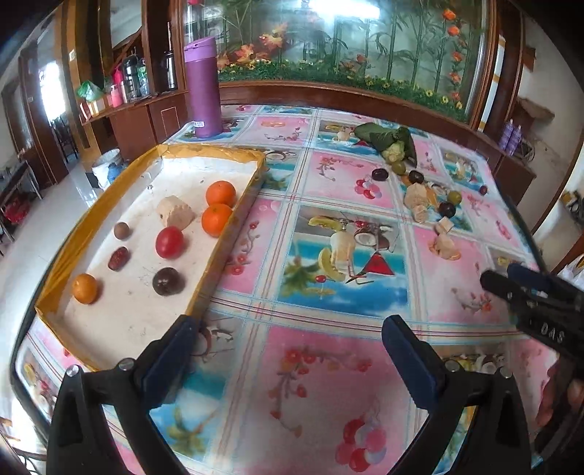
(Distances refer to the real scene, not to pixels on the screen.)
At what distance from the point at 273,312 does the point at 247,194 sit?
0.390 ft

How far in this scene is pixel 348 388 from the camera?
14.2 cm

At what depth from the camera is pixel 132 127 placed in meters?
1.048

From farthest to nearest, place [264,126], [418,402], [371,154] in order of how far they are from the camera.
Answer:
1. [264,126]
2. [371,154]
3. [418,402]

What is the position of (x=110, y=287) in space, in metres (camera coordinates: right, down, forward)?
(-0.189, 0.038, 0.181)

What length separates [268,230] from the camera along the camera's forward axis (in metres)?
0.238

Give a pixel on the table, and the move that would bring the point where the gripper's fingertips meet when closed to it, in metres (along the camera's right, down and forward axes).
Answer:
(328,365), offset (0.031, 0.052, 0.023)

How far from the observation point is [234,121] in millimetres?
449

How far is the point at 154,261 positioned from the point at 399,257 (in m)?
0.260

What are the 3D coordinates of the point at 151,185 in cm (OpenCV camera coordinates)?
(-20.5, -10.0, 28.0)

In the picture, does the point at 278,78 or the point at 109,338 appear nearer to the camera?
the point at 109,338

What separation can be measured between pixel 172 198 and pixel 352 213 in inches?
8.21

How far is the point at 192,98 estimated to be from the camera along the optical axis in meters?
0.335

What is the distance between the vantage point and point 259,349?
0.161 meters

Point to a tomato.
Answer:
(169,242)

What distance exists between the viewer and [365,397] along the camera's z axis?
0.136 m

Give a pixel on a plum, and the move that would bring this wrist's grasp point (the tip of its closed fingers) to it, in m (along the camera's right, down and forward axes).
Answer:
(168,280), offset (-0.103, -0.010, 0.043)

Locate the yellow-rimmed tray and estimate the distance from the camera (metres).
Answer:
(222, 240), 0.182 metres

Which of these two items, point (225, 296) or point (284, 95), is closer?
point (225, 296)

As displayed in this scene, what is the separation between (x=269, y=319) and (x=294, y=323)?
0.066 feet

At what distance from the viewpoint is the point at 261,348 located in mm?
161
